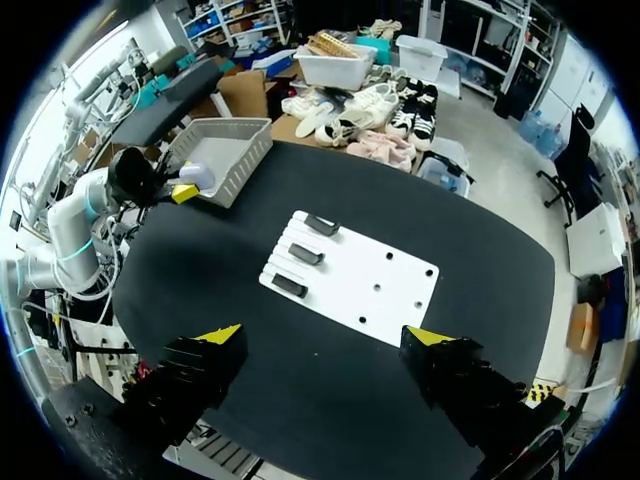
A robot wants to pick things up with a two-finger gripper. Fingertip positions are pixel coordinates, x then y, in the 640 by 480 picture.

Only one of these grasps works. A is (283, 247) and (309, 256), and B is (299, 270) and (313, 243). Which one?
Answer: B

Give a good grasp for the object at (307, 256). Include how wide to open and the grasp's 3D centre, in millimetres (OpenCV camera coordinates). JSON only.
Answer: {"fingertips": [[303, 267], [313, 247]], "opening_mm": 40, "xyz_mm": [-29, 12, 374]}

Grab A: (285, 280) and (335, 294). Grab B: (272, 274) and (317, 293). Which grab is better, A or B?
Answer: B

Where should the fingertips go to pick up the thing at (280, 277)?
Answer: [[287, 297], [297, 276]]

